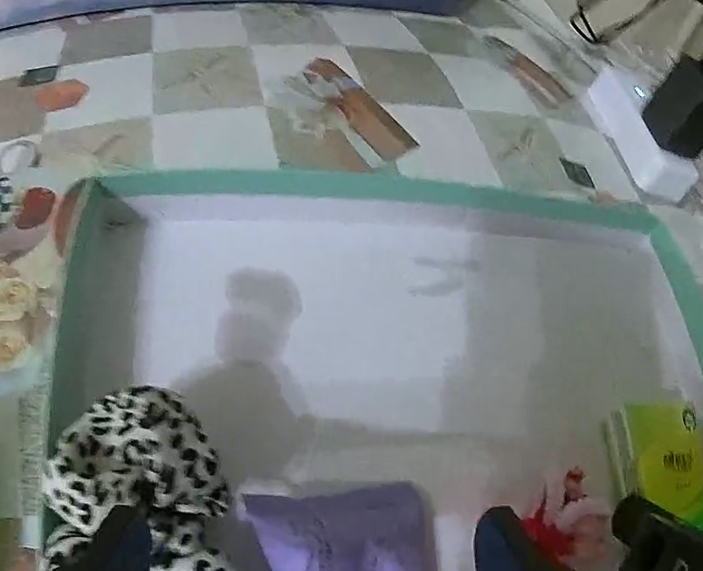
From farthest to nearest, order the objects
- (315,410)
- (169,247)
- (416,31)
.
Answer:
1. (416,31)
2. (169,247)
3. (315,410)

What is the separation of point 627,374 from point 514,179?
0.13 metres

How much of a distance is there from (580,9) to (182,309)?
0.42 metres

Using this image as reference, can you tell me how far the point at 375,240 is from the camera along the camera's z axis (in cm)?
24.5

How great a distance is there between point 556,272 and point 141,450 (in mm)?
213

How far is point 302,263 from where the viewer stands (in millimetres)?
229

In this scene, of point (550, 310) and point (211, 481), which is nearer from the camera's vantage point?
point (211, 481)

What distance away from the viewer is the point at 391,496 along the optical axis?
6.98 inches

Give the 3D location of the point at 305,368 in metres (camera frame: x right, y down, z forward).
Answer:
(-0.018, 0.032, 0.203)

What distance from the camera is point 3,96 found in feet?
0.87

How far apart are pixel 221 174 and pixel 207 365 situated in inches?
3.10

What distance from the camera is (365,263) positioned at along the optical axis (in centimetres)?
23.6

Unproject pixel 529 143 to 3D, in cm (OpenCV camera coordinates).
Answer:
(11.4, -9.3, 32.3)

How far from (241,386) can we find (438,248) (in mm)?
114

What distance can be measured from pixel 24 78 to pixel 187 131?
0.428 ft

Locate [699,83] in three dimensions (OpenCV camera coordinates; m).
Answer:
(0.231, -0.144, 0.284)

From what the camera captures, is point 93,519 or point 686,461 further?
point 686,461

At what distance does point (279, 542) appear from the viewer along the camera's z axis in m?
0.15

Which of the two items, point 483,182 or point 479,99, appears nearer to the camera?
point 483,182

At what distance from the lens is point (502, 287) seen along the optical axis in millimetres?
247

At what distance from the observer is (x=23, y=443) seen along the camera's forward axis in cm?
16.5

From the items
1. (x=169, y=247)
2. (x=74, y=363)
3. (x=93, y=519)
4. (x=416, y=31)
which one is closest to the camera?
(x=93, y=519)

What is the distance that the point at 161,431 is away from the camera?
0.444 feet
